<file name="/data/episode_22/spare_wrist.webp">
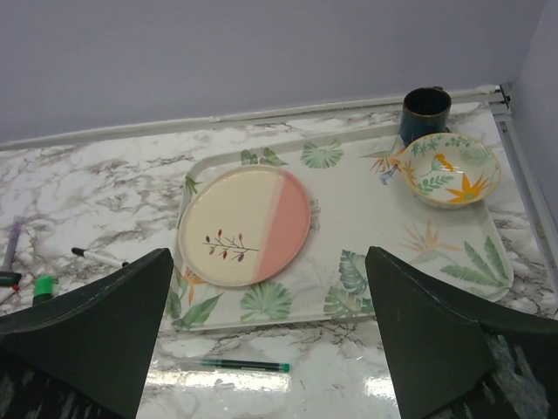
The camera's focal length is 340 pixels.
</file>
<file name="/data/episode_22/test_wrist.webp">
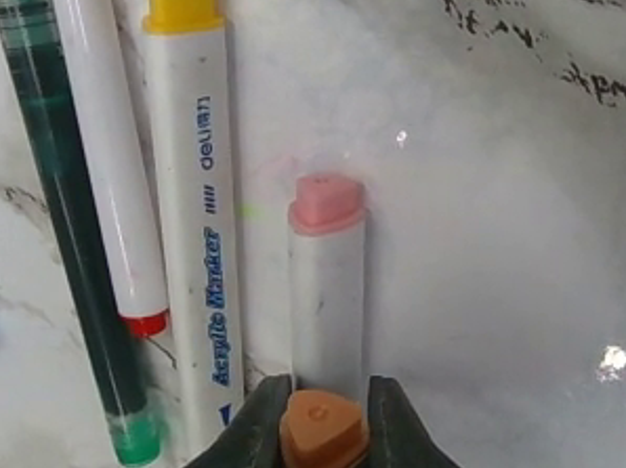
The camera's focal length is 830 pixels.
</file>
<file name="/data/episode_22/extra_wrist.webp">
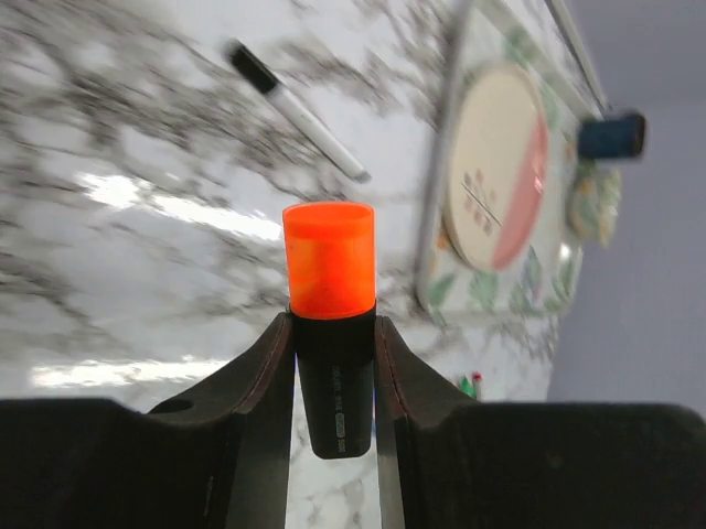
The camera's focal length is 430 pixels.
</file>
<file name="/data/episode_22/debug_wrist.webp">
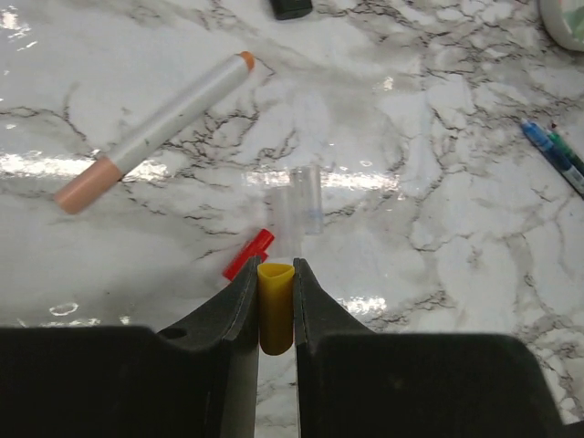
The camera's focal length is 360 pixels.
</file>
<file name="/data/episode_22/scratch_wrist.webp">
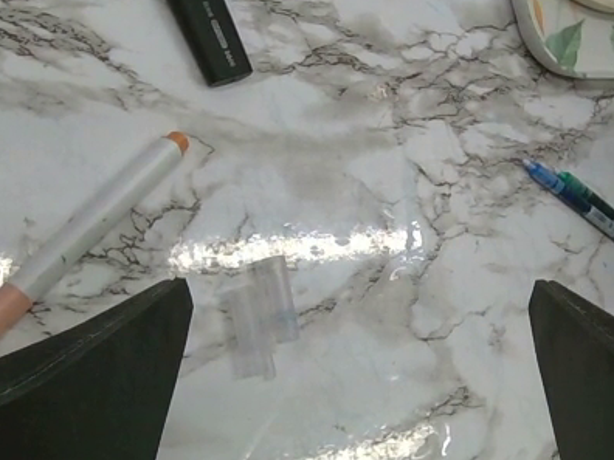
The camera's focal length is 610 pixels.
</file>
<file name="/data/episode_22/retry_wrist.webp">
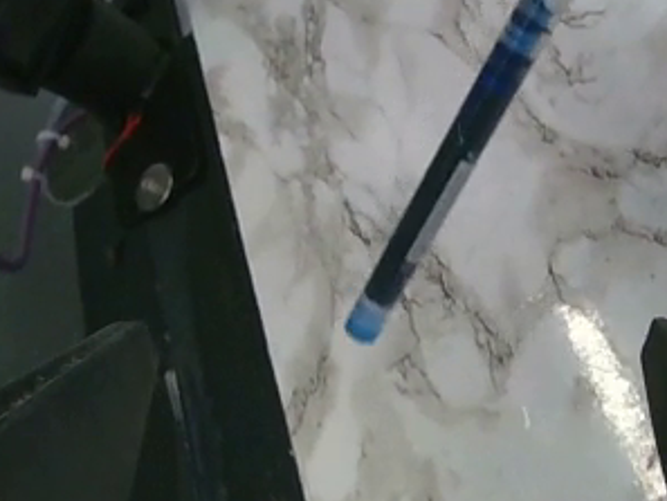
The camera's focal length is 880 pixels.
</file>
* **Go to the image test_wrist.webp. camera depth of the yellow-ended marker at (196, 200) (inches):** 5.5
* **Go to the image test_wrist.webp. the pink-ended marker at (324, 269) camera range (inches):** 5.4
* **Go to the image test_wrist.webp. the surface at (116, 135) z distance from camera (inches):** 5.7
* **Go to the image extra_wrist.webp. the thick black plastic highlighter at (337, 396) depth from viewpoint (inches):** 5.5
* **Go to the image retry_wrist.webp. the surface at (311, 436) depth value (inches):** 16.0
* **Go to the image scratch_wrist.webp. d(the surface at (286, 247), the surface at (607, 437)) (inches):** 8.5
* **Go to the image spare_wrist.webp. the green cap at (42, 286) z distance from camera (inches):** 21.3
